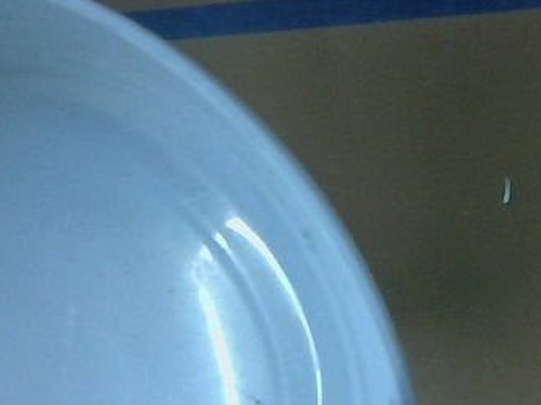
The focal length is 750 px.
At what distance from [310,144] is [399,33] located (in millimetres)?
46

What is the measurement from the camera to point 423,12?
0.218 metres

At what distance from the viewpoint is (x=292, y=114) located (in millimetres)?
241

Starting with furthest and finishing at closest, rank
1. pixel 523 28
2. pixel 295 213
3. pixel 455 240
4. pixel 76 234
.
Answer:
1. pixel 455 240
2. pixel 523 28
3. pixel 76 234
4. pixel 295 213

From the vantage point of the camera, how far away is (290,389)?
16.8cm

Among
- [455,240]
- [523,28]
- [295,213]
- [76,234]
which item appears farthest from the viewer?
[455,240]

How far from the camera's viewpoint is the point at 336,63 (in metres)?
0.231

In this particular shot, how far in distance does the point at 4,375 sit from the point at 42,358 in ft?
0.043

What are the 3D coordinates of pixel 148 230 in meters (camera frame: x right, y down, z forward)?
(-0.028, 0.007, 0.178)

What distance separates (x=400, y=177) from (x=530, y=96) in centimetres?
4.7

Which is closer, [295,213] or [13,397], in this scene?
[295,213]

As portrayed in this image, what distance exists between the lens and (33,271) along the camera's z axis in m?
0.192

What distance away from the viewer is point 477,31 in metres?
0.216

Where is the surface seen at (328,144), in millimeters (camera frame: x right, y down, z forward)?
(18, -18, 241)

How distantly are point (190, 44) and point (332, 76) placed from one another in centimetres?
4.7

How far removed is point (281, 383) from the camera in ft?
0.556

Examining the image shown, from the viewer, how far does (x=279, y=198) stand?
0.534 feet

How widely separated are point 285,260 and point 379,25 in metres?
0.093

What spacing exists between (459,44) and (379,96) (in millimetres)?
29

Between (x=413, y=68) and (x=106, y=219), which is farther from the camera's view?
(x=413, y=68)

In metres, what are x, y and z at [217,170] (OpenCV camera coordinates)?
(-0.011, -0.007, 0.169)

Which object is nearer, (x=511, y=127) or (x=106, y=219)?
(x=106, y=219)

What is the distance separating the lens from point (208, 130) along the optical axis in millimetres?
169
